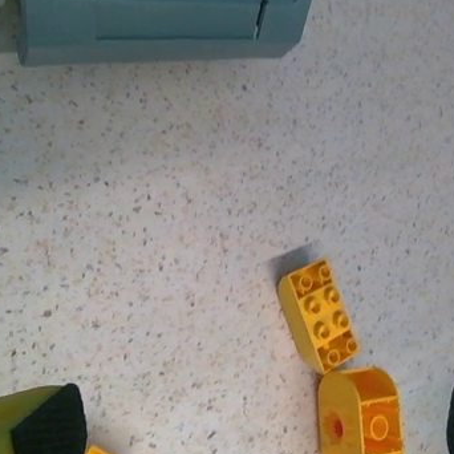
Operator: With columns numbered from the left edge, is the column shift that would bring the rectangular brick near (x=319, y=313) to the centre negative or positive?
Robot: Negative.
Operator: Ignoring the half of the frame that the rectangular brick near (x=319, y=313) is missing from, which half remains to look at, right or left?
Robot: Right.
